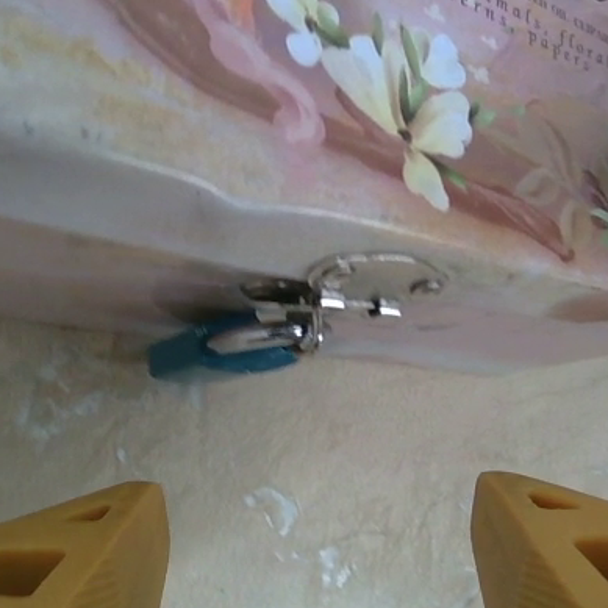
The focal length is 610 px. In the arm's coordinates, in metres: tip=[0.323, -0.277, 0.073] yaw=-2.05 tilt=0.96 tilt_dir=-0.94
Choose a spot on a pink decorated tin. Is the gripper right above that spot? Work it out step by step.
Pink decorated tin: at (285, 97)
Where the gripper would land: (181, 506)
Gap right in the picture ~ -0.023 m (as if seen from straight overhead; perspective puts the point's pixel right of the landing spot)
Gap up in the picture ~ 0.047 m
Picture right, in the arm's axes = (cos(yaw), sin(yaw)) = (cos(-2.05), sin(-2.05)) = (-0.461, -0.887)
Picture up, in the arm's axes = (-sin(yaw), cos(yaw)) = (0.887, -0.461)
Move = gap right * picture right + gap up * picture up = -0.023 * (-0.461, -0.887) + 0.047 * (0.887, -0.461) = (0.052, -0.001) m
New position = tip + move = (0.323, -0.277) + (0.052, -0.001) = (0.375, -0.278) m
Length of the move = sqrt(0.052**2 + (-0.001)**2) = 0.052 m
Lined up (within 0.02 m)? 0.052 >= 0.02, so no
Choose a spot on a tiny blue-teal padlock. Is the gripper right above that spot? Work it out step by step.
Tiny blue-teal padlock: at (218, 350)
Where the gripper would land: (181, 506)
Gap right in the picture ~ -0.010 m (as if seen from straight overhead; perspective puts the point's pixel right of the landing spot)
Gap up in the picture ~ 0.028 m
Picture right, in the arm's axes = (cos(yaw), sin(yaw)) = (cos(-2.05), sin(-2.05)) = (-0.461, -0.887)
Picture up, in the arm's axes = (-sin(yaw), cos(yaw)) = (0.887, -0.461)
Move = gap right * picture right + gap up * picture up = -0.010 * (-0.461, -0.887) + 0.028 * (0.887, -0.461) = (0.029, -0.004) m
New position = tip + move = (0.323, -0.277) + (0.029, -0.004) = (0.352, -0.281) m
Length of the move = sqrt(0.029**2 + (-0.004)**2) = 0.029 m
Lined up (within 0.02 m)? 0.029 >= 0.02, so no
